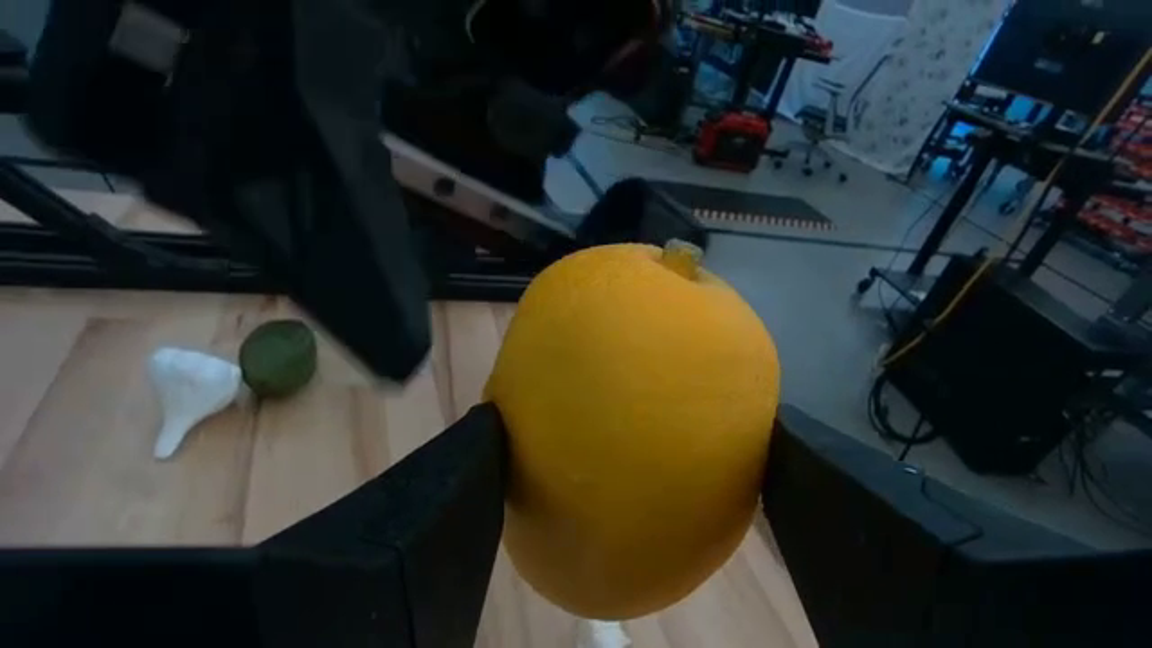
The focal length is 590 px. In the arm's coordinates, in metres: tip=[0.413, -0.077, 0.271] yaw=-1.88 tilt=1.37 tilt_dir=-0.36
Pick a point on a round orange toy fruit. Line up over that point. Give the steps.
Round orange toy fruit: at (632, 423)
Going straight down, the gripper lands at: (638, 427)
Offset right in the picture ~ -0.006 m
Offset up in the picture ~ -0.017 m
Picture right, in the arm's axes = (cos(yaw), sin(yaw)) = (cos(-1.88), sin(-1.88)) = (-0.304, -0.953)
Picture up, in the arm's axes = (-sin(yaw), cos(yaw)) = (0.953, -0.304)
Move = offset right * picture right + offset up * picture up = -0.006 * (-0.304, -0.953) + (-0.017) * (0.953, -0.304) = (-0.014, 0.011) m
New position = tip + move = (0.413, -0.077) + (-0.014, 0.011) = (0.399, -0.066) m
Length of the move = sqrt((-0.014)**2 + 0.011**2) = 0.018 m
Lined up to begin with (within 0.02 m)? 0.018 < 0.02, so yes
